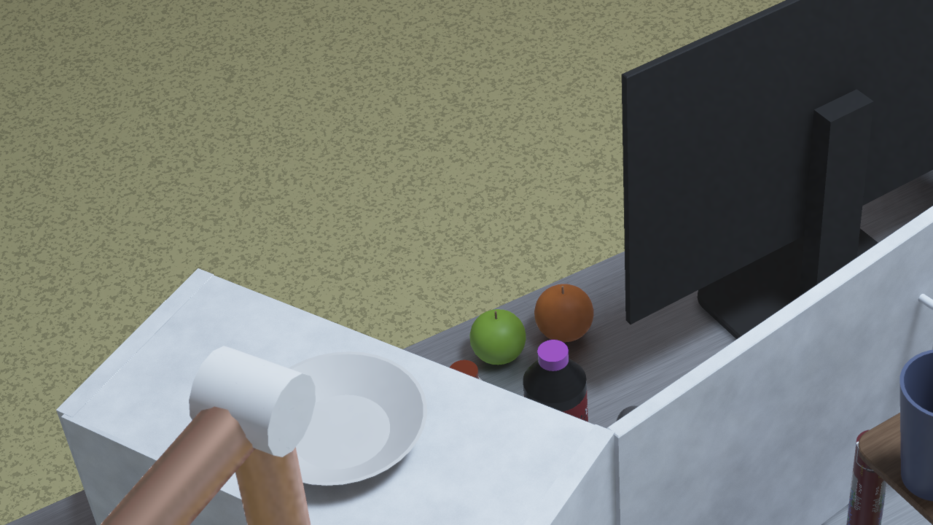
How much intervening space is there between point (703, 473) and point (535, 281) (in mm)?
1864

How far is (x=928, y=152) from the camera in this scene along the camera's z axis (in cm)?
186.0

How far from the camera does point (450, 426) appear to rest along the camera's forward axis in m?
1.366

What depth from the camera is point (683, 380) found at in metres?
1.384

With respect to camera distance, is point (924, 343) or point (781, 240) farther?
point (781, 240)

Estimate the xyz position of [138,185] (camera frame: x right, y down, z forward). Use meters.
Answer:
(-0.692, -0.162, 3.627)

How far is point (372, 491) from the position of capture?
1.324 metres

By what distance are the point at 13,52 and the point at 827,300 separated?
2.957m

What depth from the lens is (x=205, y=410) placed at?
41.31 inches

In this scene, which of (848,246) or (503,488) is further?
(848,246)

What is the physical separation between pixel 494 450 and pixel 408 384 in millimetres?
90

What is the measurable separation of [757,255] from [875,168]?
0.527 feet

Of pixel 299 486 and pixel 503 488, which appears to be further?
pixel 503 488

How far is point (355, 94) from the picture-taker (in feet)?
12.479

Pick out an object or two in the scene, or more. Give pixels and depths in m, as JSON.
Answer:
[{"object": "monitor", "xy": [770, 152], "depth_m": 1.709}]

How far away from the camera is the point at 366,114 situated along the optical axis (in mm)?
3749

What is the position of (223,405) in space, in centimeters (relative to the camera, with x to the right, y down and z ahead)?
(-14.7, 8.7, 104.3)

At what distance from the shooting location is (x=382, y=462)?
4.345 ft
